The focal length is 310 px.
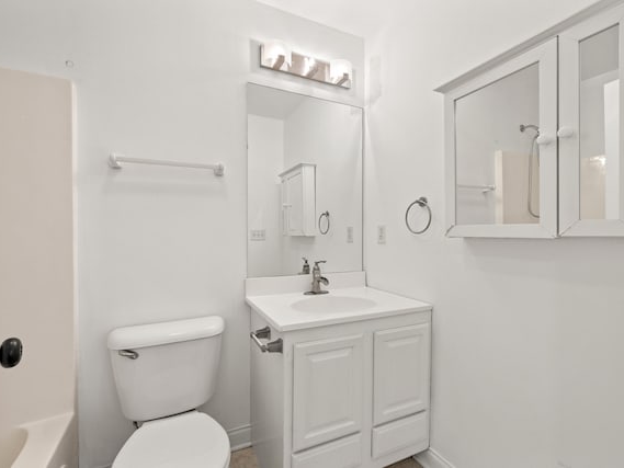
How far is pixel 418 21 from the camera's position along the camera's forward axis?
165cm

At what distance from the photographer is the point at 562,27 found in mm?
990

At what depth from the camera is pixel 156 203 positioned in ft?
5.13

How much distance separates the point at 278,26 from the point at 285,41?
85mm

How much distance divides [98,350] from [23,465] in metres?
0.46

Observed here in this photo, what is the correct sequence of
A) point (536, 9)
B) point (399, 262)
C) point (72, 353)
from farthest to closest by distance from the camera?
point (399, 262), point (72, 353), point (536, 9)

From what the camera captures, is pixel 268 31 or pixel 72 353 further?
pixel 268 31

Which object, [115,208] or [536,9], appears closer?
[536,9]

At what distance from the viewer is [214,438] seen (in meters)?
1.20

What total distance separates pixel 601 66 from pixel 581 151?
9.6 inches

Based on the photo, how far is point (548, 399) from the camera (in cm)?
112

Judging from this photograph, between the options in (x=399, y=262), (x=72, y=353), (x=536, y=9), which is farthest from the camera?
(x=399, y=262)

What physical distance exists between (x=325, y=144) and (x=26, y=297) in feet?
5.49

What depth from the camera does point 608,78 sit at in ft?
2.99

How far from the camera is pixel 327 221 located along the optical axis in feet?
6.62

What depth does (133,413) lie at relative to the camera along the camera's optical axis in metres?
1.35

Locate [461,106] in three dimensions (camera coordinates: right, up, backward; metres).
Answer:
(0.64, 0.55, -1.36)

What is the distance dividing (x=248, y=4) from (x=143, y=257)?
1.50 metres

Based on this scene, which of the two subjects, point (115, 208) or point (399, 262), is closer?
point (115, 208)

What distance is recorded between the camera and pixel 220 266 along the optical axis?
170 cm

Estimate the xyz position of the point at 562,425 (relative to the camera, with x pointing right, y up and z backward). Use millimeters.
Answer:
(852, -654, -1082)

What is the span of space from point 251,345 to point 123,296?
69 centimetres

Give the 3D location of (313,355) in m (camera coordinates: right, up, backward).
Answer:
(0.00, -0.49, -1.28)
